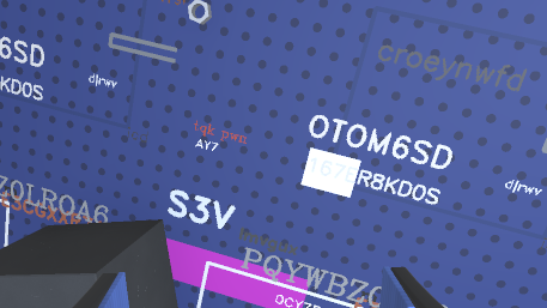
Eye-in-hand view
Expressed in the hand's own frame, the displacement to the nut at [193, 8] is 3.7 centimeters left, 9.7 centimeters up and 16.9 centimeters forward.
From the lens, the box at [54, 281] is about 22.2 centimeters away.
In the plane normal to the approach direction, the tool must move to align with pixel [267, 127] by 1.0 centimeters right and 2.3 centimeters up.
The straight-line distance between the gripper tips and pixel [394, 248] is 17.6 centimeters.
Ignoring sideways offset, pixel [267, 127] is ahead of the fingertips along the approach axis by 15.9 centimeters.
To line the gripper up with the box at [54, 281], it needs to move 11.0 centimeters left.
